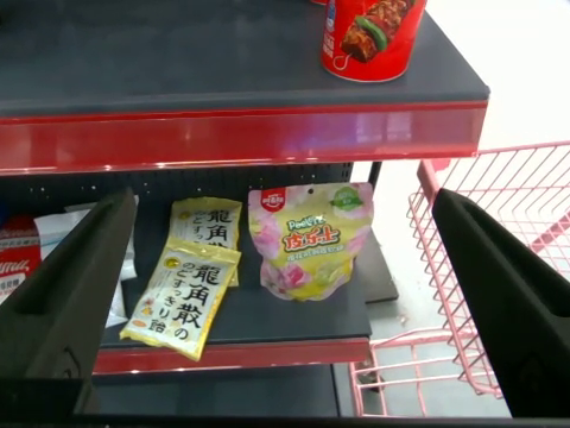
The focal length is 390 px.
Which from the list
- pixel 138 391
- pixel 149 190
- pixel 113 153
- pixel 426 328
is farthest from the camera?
pixel 426 328

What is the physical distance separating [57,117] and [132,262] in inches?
17.63

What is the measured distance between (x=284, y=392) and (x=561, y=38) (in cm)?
231.5

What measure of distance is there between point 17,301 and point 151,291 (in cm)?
58.2

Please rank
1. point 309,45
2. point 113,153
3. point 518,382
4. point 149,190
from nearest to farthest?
point 518,382, point 113,153, point 309,45, point 149,190

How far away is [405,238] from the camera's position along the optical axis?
55.41 inches

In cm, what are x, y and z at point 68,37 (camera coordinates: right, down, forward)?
(-19.7, -16.0, 33.3)

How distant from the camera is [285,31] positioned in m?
0.34

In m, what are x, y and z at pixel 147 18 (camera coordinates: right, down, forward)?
(-0.135, -0.192, 0.368)

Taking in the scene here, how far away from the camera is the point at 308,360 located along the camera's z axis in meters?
0.64

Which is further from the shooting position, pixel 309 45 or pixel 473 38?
pixel 473 38

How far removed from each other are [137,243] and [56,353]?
2.229ft

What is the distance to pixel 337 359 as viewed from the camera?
2.129ft

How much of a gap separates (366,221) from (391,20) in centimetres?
34.3

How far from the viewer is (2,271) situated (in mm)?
599

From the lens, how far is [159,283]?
631 millimetres

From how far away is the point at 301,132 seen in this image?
28.0 centimetres

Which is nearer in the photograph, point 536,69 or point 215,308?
point 215,308

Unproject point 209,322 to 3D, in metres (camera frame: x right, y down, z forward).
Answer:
(-0.118, 0.169, 0.593)

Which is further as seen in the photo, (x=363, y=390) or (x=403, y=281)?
(x=403, y=281)

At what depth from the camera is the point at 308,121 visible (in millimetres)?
278

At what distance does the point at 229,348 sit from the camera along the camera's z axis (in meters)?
0.60

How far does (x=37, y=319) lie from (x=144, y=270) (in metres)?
0.63
